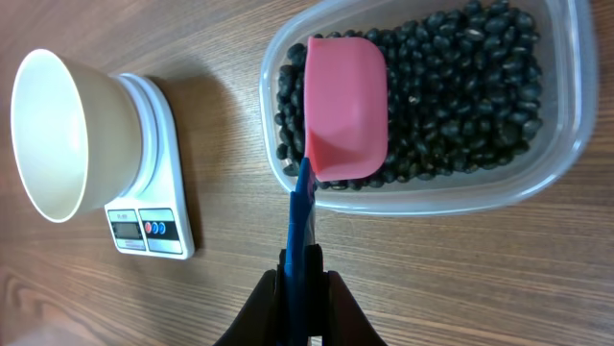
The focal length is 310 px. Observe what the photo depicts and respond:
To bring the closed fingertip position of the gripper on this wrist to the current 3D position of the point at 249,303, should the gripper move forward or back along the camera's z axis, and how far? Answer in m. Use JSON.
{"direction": "back", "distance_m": 0.023}

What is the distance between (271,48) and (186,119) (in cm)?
19.2

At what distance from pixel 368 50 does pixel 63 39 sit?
536 millimetres

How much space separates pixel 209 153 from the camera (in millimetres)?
332

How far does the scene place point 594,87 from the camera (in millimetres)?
119

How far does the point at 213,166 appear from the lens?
331 millimetres

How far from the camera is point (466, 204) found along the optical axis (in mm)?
145

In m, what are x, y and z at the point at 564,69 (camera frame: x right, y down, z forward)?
(0.105, -0.041, 0.124)

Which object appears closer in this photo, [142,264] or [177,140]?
[177,140]

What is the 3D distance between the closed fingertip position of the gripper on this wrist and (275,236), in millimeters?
206

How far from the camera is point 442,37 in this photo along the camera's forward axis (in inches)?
6.67

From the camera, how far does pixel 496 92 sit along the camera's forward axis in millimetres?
160

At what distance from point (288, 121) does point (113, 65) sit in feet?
1.13

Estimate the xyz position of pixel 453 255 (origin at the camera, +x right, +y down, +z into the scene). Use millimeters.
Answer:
(105, 58, 217)

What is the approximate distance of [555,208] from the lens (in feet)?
0.61

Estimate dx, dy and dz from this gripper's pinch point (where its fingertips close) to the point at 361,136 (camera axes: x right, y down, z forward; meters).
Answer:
(0.026, -0.050, 0.043)

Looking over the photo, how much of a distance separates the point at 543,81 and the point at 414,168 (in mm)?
73

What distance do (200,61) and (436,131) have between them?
254 millimetres

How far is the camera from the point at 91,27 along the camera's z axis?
42.7 centimetres

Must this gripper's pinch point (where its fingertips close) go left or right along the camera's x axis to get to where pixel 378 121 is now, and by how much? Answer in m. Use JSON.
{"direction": "right", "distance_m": 0.034}

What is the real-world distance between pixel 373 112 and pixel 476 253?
0.453 feet

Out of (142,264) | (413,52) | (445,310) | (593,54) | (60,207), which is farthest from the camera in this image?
(142,264)

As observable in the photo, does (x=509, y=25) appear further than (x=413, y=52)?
No

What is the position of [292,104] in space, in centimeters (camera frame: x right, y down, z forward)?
(-0.7, -4.2, 19.0)

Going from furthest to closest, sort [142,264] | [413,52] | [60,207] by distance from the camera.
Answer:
[142,264]
[60,207]
[413,52]

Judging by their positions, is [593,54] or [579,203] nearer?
[593,54]

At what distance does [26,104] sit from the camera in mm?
339
